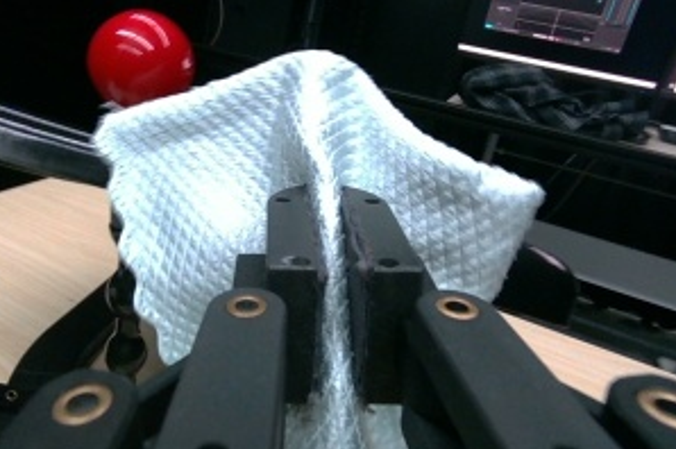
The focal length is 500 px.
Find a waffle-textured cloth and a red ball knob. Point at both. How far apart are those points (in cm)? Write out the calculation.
Waffle-textured cloth: pixel (189, 182), depth ≈ 11.0 cm
Red ball knob: pixel (139, 48), depth ≈ 13.8 cm
Offset across the image ≈ 4.2 cm
Depth offset = 13.8 − 11.0 = 2.8 cm
Total distance = √(offset across the image² + depth offset²) = √(4.2² + 2.8²) = 5.0 cm
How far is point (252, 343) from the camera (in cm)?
6.0
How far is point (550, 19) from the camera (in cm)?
140.9
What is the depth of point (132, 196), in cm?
10.7
